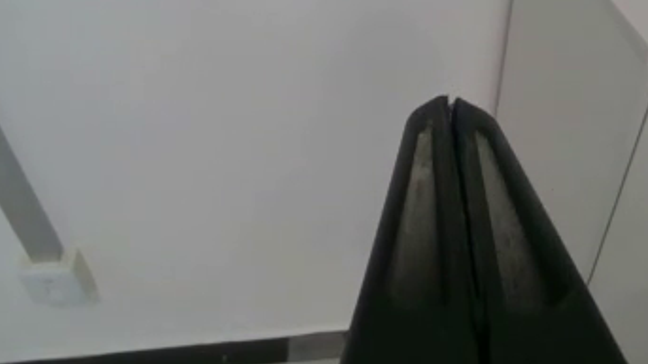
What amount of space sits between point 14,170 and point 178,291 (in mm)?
280

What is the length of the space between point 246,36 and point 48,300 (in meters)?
0.491

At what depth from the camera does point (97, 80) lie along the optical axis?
66.2 cm

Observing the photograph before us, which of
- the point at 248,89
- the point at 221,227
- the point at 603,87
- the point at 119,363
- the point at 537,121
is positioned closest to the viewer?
the point at 603,87

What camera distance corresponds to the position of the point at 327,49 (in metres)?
0.643

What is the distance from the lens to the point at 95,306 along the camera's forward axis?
930 millimetres

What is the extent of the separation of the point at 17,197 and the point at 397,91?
1.487ft

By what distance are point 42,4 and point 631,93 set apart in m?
0.526

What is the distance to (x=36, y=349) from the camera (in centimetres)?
99.6

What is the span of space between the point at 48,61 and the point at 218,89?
16.6cm

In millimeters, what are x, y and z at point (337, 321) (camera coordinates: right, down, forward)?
(23, 215, 974)

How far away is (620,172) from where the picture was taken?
0.387m

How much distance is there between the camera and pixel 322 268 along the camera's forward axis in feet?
2.929

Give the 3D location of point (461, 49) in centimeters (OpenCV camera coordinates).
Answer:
(14.8, -14.2, 64.5)

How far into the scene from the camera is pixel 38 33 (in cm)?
62.5

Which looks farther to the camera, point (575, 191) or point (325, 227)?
point (325, 227)

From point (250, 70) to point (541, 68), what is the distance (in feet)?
0.985

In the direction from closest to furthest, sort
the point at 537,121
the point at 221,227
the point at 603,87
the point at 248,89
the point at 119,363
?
the point at 603,87, the point at 537,121, the point at 248,89, the point at 221,227, the point at 119,363

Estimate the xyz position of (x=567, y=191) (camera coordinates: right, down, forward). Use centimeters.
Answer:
(19.8, 0.8, 48.5)

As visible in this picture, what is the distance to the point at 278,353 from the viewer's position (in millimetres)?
1023

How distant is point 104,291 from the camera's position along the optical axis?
2.978 feet

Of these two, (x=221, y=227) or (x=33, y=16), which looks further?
(x=221, y=227)

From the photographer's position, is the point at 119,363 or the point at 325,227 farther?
the point at 119,363
